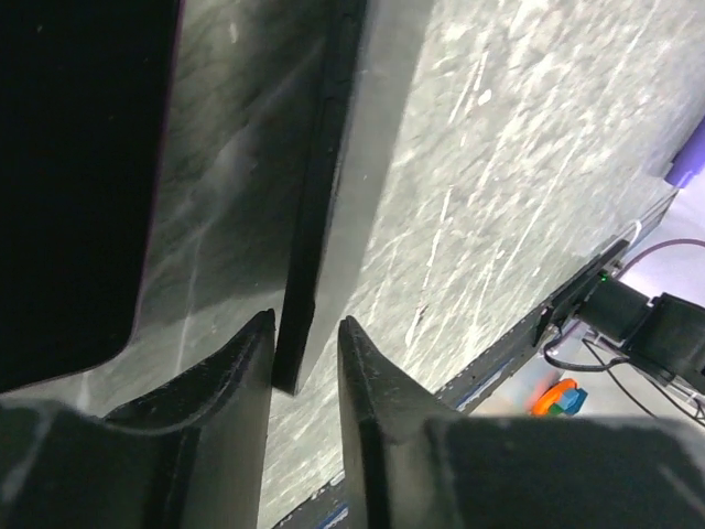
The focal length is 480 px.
Estimate the true distance between pixel [294, 56] and the phone at [315, 187]. Give it in inches.
Answer: 1.4
closest to cam between pixel [294, 56] and pixel [628, 118]?
Answer: pixel [294, 56]
Of pixel [506, 192] and the phone at [315, 187], is the latter farther from the camera?
Answer: No
For the log: distance between pixel [400, 88] and pixel [304, 465]? Give it in inches.
Answer: 8.7
